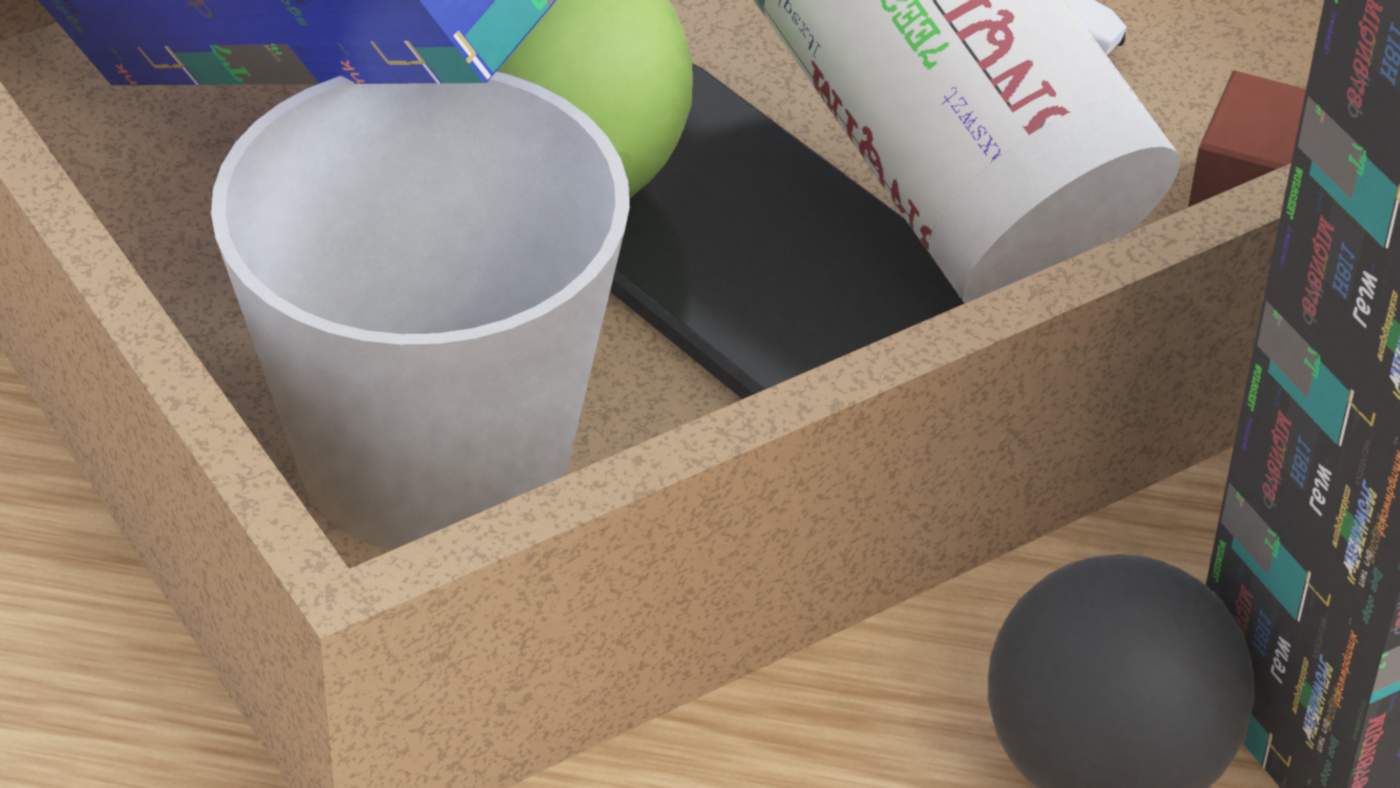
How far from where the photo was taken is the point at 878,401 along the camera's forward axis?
2.279 ft

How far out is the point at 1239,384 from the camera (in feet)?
2.530

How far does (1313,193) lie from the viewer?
62.2 cm

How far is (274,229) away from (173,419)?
77mm

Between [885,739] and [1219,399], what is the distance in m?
0.121

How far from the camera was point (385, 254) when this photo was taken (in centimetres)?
77.4

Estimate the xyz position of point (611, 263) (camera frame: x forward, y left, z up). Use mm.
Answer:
(710, 19, 28)

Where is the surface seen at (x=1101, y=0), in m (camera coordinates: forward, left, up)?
(0.902, -0.111, 0.109)

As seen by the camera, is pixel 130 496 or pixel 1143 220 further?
pixel 1143 220

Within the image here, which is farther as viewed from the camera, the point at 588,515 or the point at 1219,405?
the point at 1219,405

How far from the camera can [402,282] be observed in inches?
30.71

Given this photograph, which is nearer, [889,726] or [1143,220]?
[889,726]

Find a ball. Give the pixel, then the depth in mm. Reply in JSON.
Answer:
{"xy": [1120, 678], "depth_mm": 671}

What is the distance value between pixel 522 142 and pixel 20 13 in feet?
0.636

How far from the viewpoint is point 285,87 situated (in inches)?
34.20

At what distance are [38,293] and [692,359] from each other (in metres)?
0.160

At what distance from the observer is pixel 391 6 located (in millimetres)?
703

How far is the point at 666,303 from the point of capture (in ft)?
2.633
